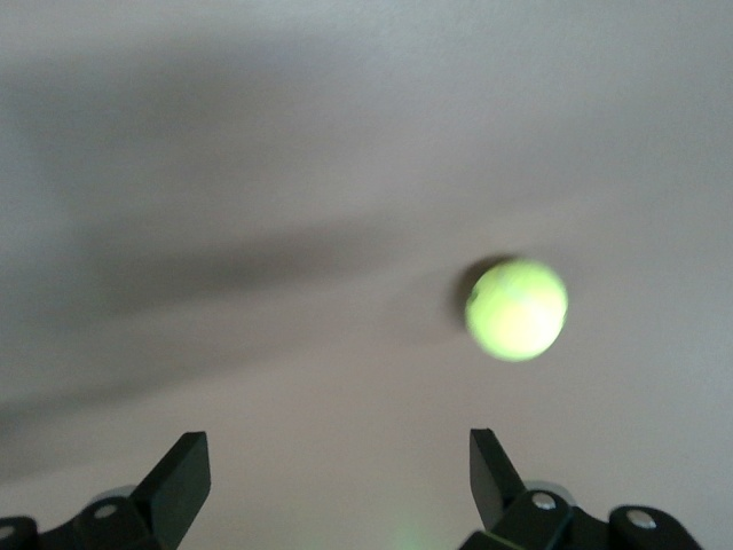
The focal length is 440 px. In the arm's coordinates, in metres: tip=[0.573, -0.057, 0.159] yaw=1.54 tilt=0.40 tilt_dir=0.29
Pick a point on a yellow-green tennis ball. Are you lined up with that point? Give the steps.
Yellow-green tennis ball: at (518, 303)
Going straight down, the gripper lands at: (318, 251)
Gap right in the picture ≈ 0.127 m
Gap up in the picture ≈ -0.024 m
Picture right, in the arm's axes = (cos(yaw), sin(yaw)) = (cos(1.54), sin(1.54)) = (0.031, 1.000)
Picture up, in the arm's axes = (-sin(yaw), cos(yaw)) = (-1.000, 0.031)
Move = gap right × picture right + gap up × picture up = 0.127 × (0.031, 1.000) + (-0.024) × (-1.000, 0.031) = (0.028, 0.126) m
Goal = tip + move = (0.573, -0.057) + (0.028, 0.126) = (0.601, 0.069) m
Distance to move = √(0.028² + 0.126²) = 0.129 m
Lined up (within 0.02 m)? 0.129 ≥ 0.02, so no
